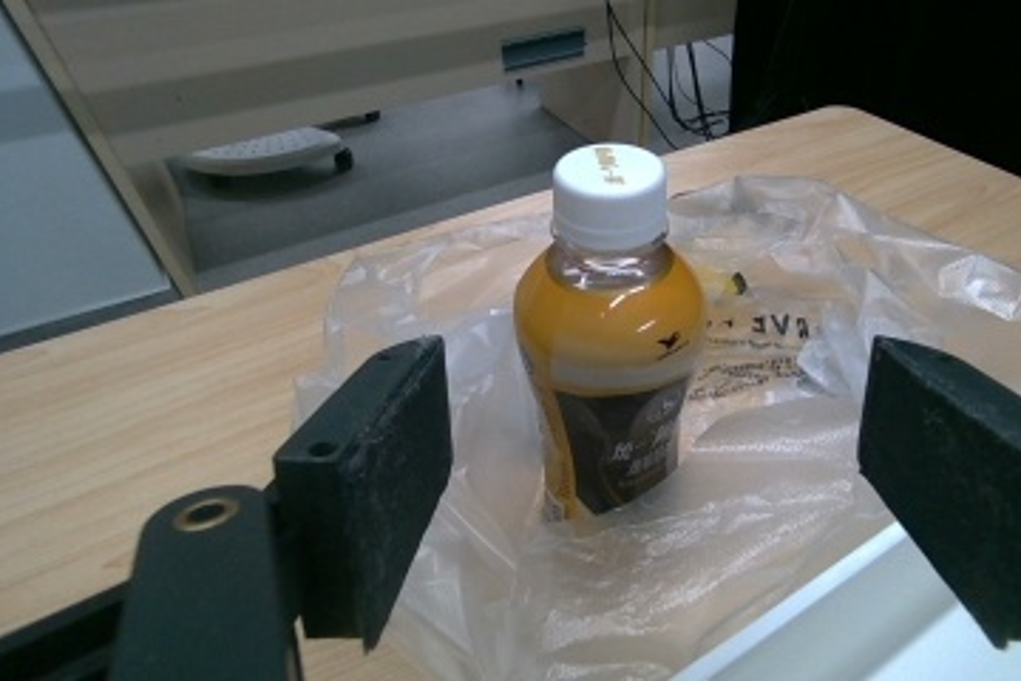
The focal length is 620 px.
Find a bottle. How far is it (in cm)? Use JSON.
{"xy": [614, 333], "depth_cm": 16.6}
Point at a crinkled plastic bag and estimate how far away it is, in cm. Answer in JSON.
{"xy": [781, 427], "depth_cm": 17.6}
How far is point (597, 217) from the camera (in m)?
0.153
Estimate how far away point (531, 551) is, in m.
0.174
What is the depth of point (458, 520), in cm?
18.9
